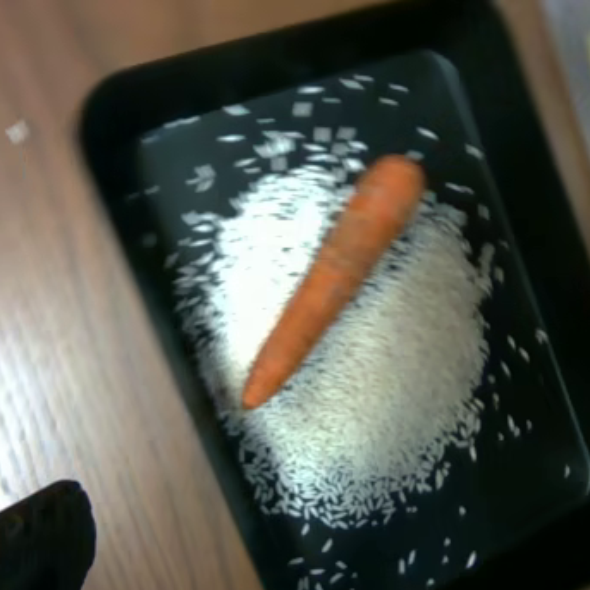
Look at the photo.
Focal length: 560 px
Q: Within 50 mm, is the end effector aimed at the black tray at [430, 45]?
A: no
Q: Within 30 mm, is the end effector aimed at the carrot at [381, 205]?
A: yes
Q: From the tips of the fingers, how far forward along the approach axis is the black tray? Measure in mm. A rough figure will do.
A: 229 mm
